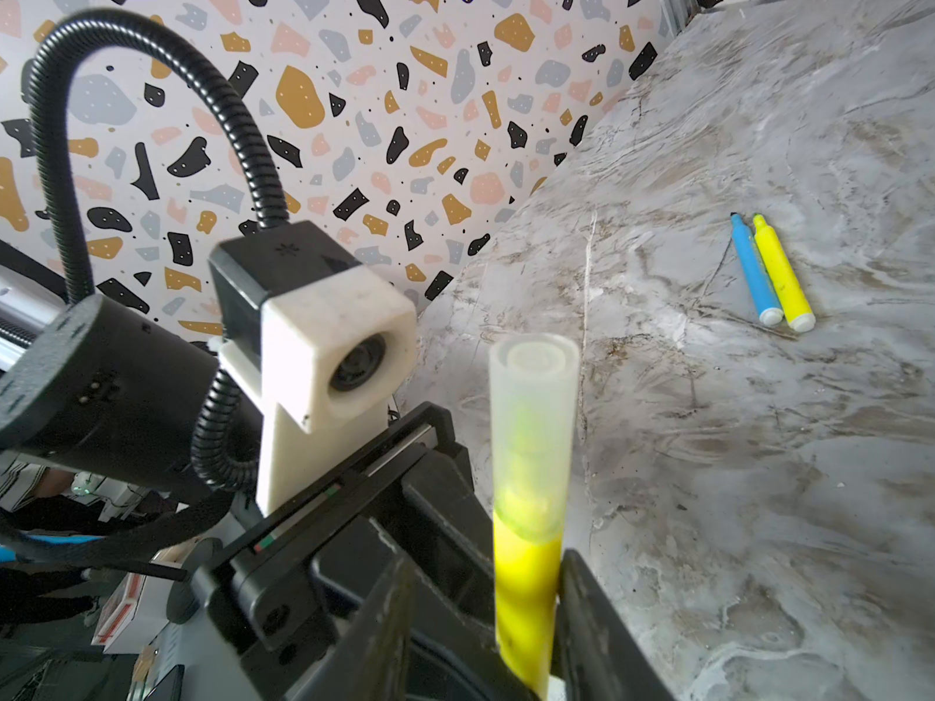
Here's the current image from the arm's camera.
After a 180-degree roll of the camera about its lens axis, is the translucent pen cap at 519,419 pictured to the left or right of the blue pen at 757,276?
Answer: right
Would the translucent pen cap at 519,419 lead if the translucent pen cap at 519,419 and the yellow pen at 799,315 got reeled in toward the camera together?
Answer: yes
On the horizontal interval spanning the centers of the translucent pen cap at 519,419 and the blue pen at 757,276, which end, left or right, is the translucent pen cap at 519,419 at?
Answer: left
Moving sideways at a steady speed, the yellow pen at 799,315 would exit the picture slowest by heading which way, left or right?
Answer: left
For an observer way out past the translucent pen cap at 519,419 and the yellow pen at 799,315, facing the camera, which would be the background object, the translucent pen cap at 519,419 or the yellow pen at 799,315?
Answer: the translucent pen cap
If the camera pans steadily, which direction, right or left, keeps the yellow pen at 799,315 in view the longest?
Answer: right
